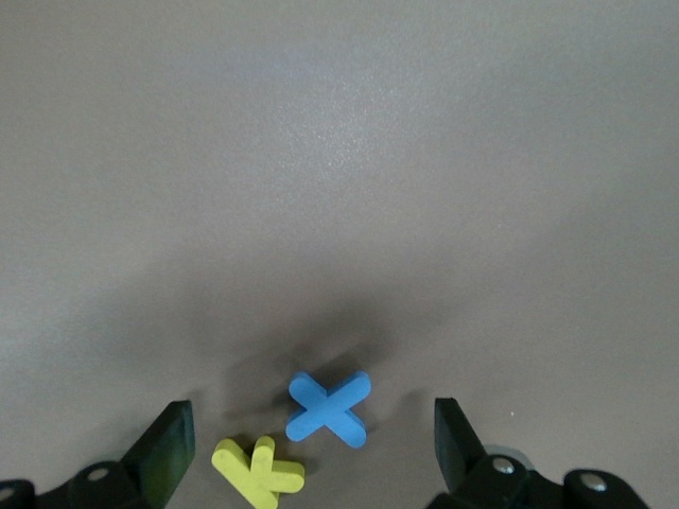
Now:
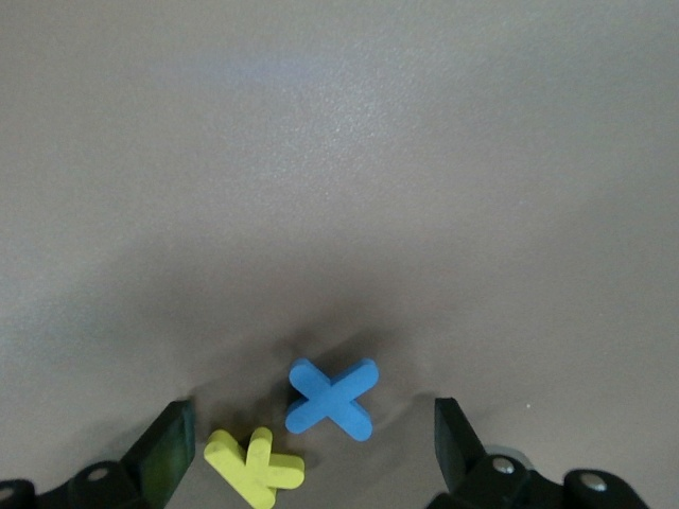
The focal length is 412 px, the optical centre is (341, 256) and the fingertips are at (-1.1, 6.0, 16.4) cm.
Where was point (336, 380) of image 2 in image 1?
[332, 392]
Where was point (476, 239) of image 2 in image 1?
[474, 246]
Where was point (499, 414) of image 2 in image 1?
[496, 414]
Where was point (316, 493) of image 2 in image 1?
[316, 497]
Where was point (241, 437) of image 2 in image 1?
[246, 445]
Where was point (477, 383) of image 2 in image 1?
[474, 385]
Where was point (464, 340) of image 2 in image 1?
[461, 345]
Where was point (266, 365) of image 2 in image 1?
[268, 377]
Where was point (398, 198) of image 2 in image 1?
[399, 206]
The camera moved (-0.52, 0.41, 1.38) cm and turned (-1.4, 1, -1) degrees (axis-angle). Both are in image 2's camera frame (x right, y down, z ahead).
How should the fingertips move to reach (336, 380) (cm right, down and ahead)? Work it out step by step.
Match in image 1: (332, 392)
Lens distortion: small
With the camera's turn undone = (332, 392) rotated by (1.4, -1, 1) degrees = (323, 381)
Disparity in x = 323 - 336 = -13 px
Pixels from centre = 323 - 341 = -18 px
Depth = (focal length * move right - pixels from centre * move ahead) / disparity = (412 * (-0.52) - (-18) * 1.38) / (-13) = (-214.24 - (-24.84)) / (-13) = -189.4 / (-13) = 14.6 cm
Right of the camera = (x - centre x) * depth / focal length = (336 - 341) * 14.6 / 412 = -0.2 cm
Down from the camera = (y - centre y) * depth / focal length = (380 - 256) * 14.6 / 412 = 4.4 cm
Offset = (right, down, depth) - fingertips = (-0.2, 4.4, 14.6) - (-1.1, 6.0, 16.4) = (0.9, -1.6, -1.8) cm
If I closed now, would that point be between the fingertips? maybe
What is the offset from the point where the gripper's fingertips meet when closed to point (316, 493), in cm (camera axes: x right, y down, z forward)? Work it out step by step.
Match in image 1: (316, 497)
Lens distortion: small
With the camera's turn undone = (316, 497) rotated by (1.4, -1, 1) degrees = (305, 483)
Disparity in x = 305 - 316 = -11 px
Pixels from centre = 305 - 341 = -36 px
Depth = (focal length * move right - pixels from centre * move ahead) / disparity = (412 * (-0.52) - (-36) * 1.38) / (-11) = (-214.24 - (-49.68)) / (-11) = -164.56 / (-11) = 15.0 cm
Right of the camera = (x - centre x) * depth / focal length = (316 - 341) * 15.0 / 412 = -0.9 cm
Down from the camera = (y - centre y) * depth / focal length = (493 - 256) * 15.0 / 412 = 8.6 cm
Offset = (right, down, depth) - fingertips = (-0.9, 8.6, 15.0) - (-1.1, 6.0, 16.4) = (0.2, 2.6, -1.4) cm
If I closed now, would that point be between the fingertips? no
